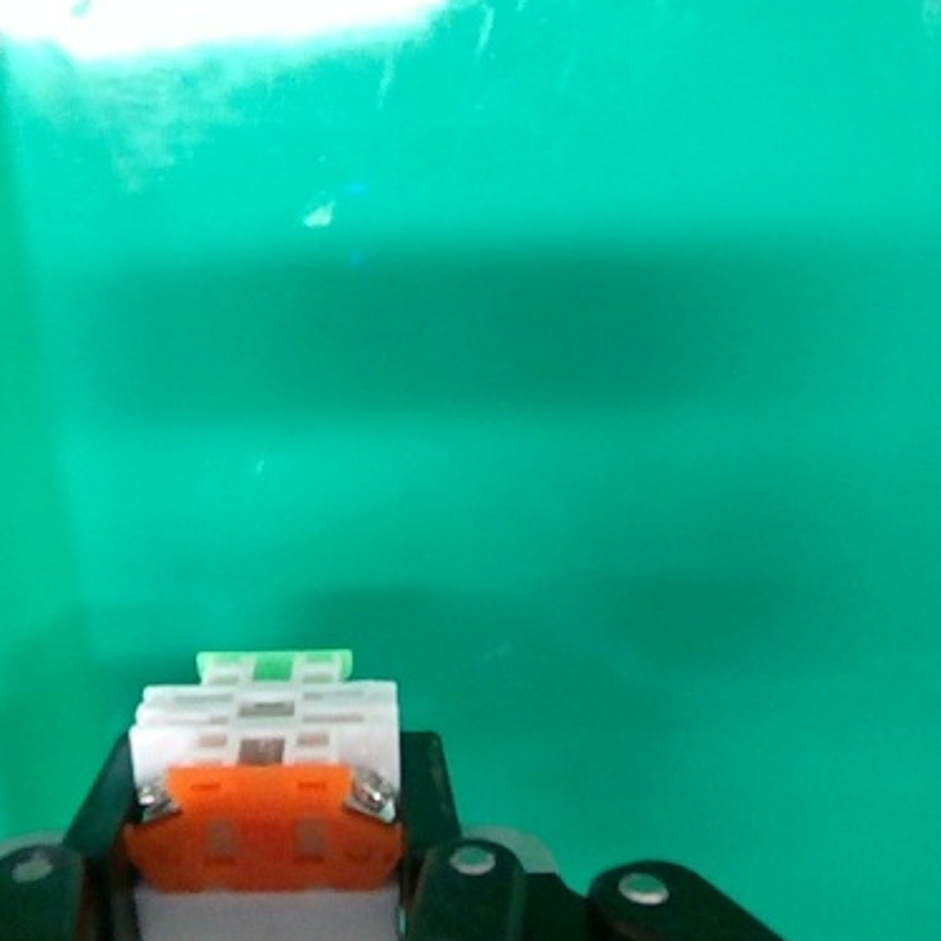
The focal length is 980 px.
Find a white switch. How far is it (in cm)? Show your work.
Pixel: (265, 723)
Endpoints: (137, 717), (396, 719)
Size in the image = sqrt((396 - 137)^2 + (719 - 717)^2) = 259 px
Physical size: about 3.7 cm
Depth = focal length * physical size / size in the image = 980 * 3.7 / 259 = 14.0 cm
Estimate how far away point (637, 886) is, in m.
0.109
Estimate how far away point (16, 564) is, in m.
0.179
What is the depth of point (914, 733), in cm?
19.9
